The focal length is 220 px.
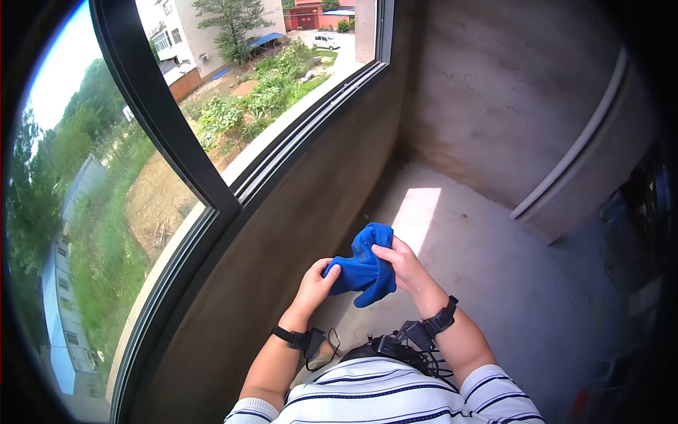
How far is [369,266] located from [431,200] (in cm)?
152.6

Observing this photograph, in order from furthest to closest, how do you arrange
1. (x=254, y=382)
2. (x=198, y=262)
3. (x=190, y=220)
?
(x=190, y=220)
(x=198, y=262)
(x=254, y=382)

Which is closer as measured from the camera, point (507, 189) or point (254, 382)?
point (254, 382)

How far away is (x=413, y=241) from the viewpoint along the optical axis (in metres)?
1.525

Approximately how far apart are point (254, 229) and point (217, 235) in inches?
5.22

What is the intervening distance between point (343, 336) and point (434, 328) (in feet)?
3.613

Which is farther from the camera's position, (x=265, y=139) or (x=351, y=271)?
(x=265, y=139)

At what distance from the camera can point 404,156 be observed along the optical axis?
6.136ft

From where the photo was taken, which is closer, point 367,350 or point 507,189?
point 367,350

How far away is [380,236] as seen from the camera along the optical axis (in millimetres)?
391

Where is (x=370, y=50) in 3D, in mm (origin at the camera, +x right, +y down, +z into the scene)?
(164, -836, 852)

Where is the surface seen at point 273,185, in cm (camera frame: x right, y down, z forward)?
(-16.9, -8.2, 55.5)

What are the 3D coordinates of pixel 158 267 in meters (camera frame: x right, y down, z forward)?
(-0.505, 0.144, 0.445)

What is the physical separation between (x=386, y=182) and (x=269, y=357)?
65.46 inches

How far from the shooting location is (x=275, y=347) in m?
0.347

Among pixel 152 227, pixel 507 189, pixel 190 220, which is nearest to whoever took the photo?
pixel 190 220

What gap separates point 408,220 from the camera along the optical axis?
1.605m

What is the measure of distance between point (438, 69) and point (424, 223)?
1157 millimetres

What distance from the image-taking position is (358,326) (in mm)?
1309

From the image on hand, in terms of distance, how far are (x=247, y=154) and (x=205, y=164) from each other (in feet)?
0.806

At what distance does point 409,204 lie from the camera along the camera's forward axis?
5.517 feet

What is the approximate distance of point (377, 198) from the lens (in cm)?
173.4

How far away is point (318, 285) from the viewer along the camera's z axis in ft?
1.385
